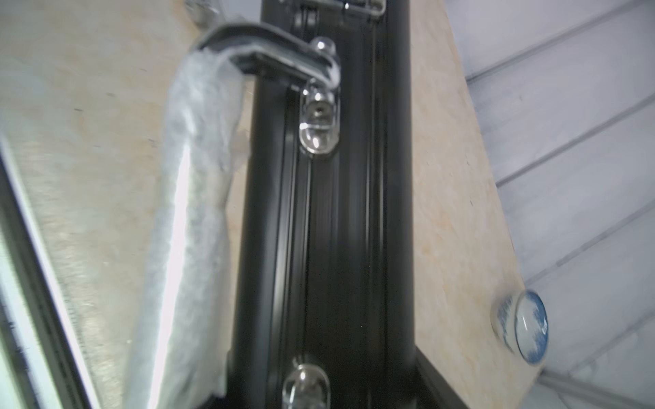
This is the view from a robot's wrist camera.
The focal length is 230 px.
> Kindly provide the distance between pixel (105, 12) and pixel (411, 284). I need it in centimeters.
35.1 centimeters
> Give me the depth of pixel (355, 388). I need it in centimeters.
6.2 centimeters
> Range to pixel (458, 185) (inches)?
16.6 inches
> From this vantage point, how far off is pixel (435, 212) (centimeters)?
38.8 centimeters
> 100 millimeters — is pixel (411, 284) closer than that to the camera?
Yes
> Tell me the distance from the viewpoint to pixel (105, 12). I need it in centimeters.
22.3 centimeters
